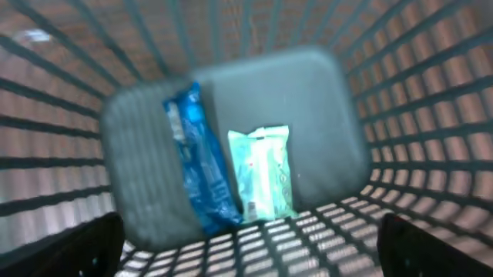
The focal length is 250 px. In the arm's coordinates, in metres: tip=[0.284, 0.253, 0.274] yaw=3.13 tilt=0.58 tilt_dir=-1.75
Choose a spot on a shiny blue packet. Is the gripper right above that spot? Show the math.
Shiny blue packet: pixel (196, 161)
Going straight down, the gripper lands at: (227, 186)
Error right in the image ≈ -0.042 m
Error up in the image ≈ 0.033 m
Image right, in the arm's axes = (cos(yaw), sin(yaw)) = (cos(3.13), sin(3.13)) = (-1.000, 0.012)
Image up, in the arm's axes = (-sin(yaw), cos(yaw)) = (-0.012, -1.000)
Move = error right * image right + error up * image up = -0.042 * (-1.000, 0.012) + 0.033 * (-0.012, -1.000) = (0.042, -0.034) m
Target = tip + move = (0.284, 0.253) + (0.042, -0.034) = (0.326, 0.219) m
Length of the move = sqrt(0.042^2 + (-0.034)^2) = 0.054 m
Lined up (within 0.02 m)? 0.054 >= 0.02, so no
